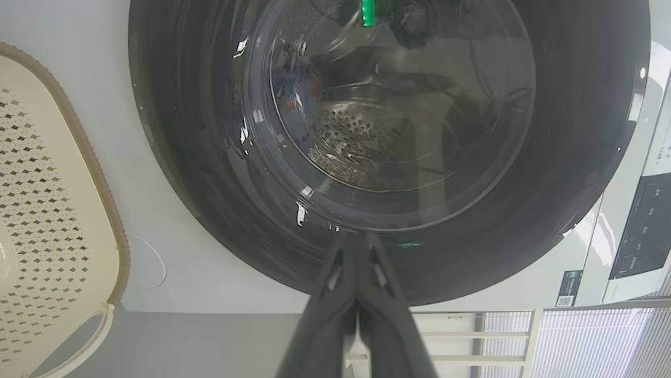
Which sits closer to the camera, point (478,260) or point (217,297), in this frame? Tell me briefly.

Looking at point (478,260) and point (217,297), the camera sits closer to point (478,260).

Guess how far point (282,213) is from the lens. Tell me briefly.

From the lens, point (282,213) is about 42.0 centimetres away.

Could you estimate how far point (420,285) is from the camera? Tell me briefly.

The distance between the lens and point (420,285) is 41.4 centimetres.

